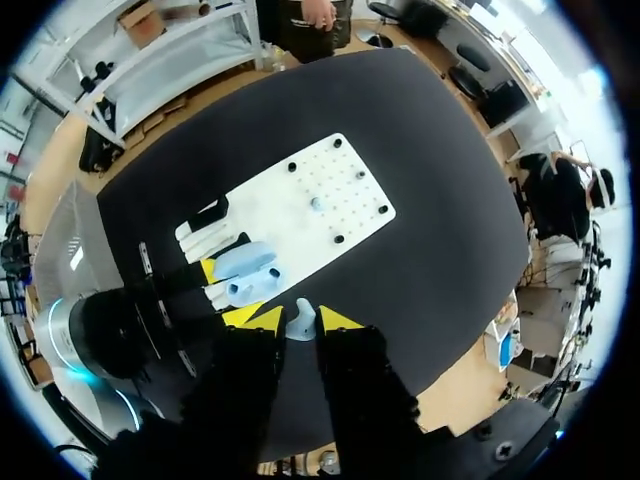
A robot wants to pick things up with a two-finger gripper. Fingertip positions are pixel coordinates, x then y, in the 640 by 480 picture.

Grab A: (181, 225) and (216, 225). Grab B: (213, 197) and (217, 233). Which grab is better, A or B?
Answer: B

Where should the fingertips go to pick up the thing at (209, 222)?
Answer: [[206, 204], [220, 229]]

